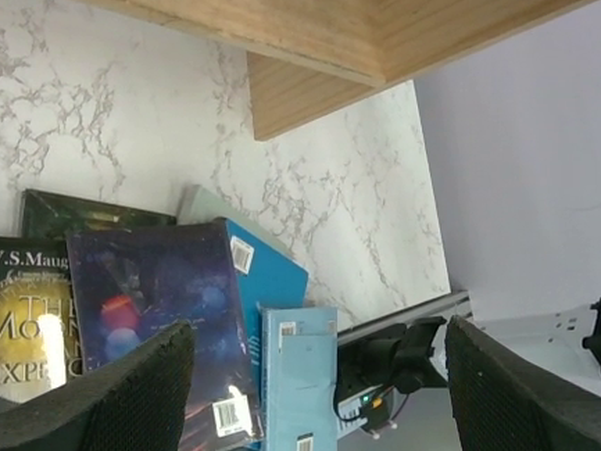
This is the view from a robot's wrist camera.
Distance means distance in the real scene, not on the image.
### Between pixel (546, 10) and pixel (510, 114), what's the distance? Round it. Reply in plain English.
Straight line: 48 centimeters.

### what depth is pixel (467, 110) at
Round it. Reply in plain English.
It's roughly 94 centimeters from the lens.

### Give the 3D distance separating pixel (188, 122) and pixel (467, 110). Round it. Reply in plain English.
That's roughly 52 centimeters.

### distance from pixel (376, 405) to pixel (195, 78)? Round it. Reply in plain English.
50 centimeters

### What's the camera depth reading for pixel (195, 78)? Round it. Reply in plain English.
Close to 66 centimeters.

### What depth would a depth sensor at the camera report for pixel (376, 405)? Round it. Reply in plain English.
77 centimeters, roughly.

